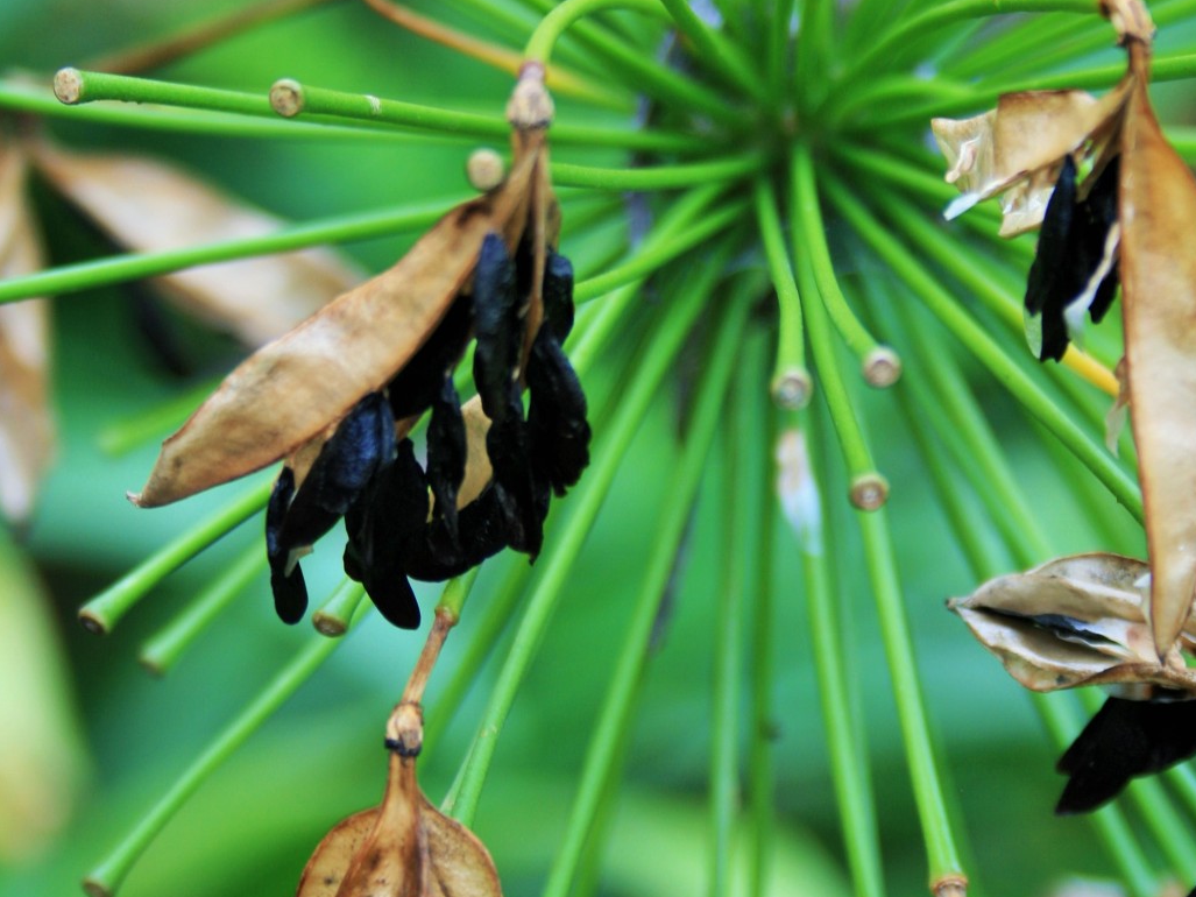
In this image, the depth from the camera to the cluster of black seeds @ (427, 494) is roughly ten centimetres.
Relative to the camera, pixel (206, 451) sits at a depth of ten centimetres.
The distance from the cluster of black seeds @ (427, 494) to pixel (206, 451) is one centimetre.
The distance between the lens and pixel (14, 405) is fifteen centimetres.
